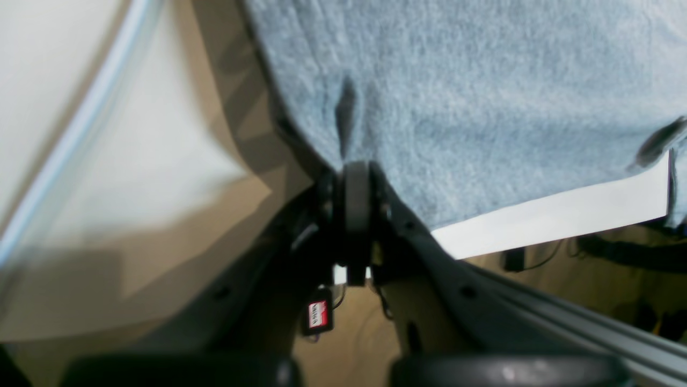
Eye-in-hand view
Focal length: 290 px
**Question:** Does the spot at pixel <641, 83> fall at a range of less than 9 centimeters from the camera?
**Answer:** No

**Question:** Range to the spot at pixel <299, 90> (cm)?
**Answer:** 11.1 centimeters

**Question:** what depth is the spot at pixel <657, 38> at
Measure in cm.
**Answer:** 22.6 centimeters

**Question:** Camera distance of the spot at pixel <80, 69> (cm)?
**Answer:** 8.9 centimeters

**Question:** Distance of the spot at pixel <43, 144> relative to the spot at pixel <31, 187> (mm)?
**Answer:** 14 millimeters

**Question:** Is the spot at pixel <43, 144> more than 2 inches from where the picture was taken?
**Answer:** Yes

